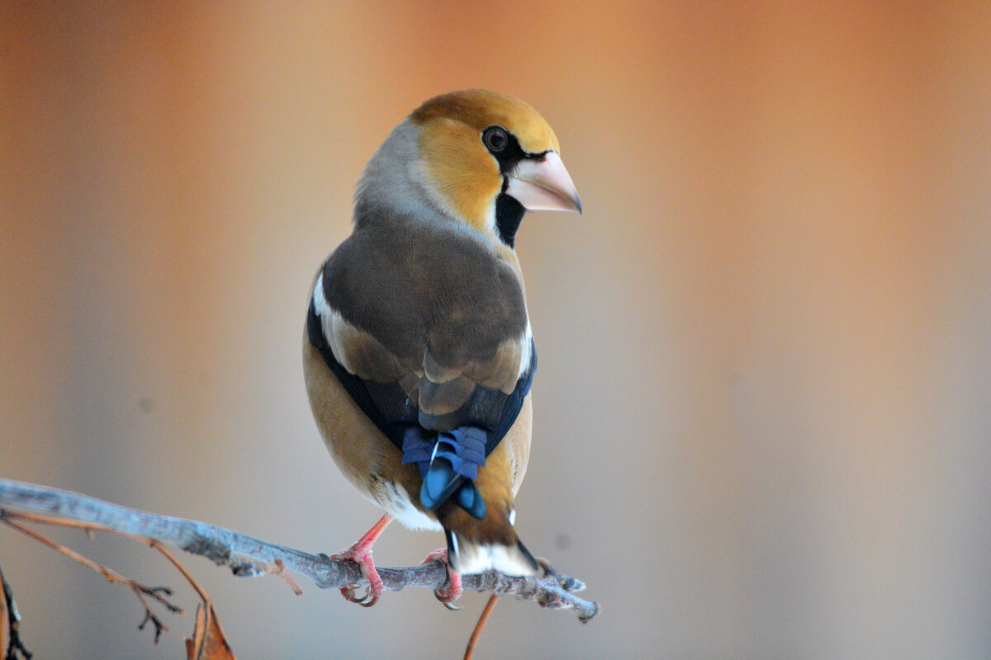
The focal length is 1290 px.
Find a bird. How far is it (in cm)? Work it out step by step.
Location: (438, 331)
Edge pixels: (438, 596), (457, 93)
Span in pixels = √((457 − 438)² + (596 − 93)²) = 503 px
Actual span ≈ 16.0 cm
Distance = focal length × actual span ÷ span in pixels = 1290 × 16.0 ÷ 503 = 41.0 cm
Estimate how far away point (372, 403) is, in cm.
38.9
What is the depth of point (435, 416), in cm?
37.6
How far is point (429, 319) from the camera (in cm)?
40.0
